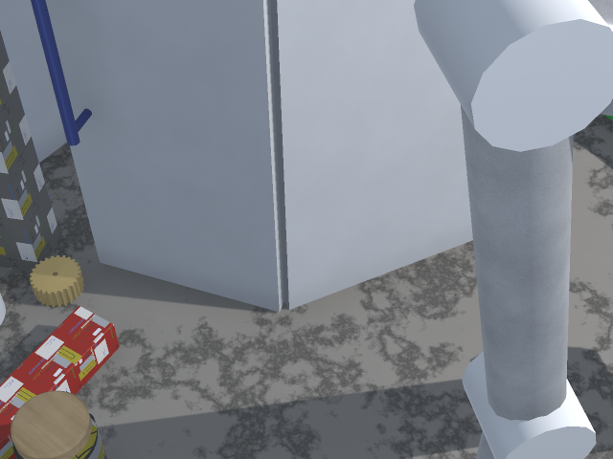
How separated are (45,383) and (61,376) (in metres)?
0.016

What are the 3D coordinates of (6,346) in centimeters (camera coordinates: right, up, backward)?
(-29.6, -11.6, -94.4)

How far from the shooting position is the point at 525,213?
0.480m

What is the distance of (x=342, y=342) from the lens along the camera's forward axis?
3.094ft

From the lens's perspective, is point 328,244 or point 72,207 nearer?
point 328,244

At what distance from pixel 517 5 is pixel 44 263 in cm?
70.6

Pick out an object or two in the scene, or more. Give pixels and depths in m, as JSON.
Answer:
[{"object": "gear", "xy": [56, 281], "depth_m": 0.971}]

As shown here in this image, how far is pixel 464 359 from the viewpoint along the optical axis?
928 millimetres

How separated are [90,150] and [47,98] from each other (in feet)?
0.763

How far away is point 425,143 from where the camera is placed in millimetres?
891

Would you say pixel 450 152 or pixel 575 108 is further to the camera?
pixel 450 152

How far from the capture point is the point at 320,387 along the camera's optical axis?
90.7 cm

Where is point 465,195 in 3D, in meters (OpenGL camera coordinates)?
(0.161, 0.034, -0.973)

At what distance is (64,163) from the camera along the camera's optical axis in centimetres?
112.4

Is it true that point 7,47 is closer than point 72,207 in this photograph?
Yes

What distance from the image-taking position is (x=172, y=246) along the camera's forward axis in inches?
37.37

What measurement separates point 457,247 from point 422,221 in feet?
0.251

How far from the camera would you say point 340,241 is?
93.3 cm
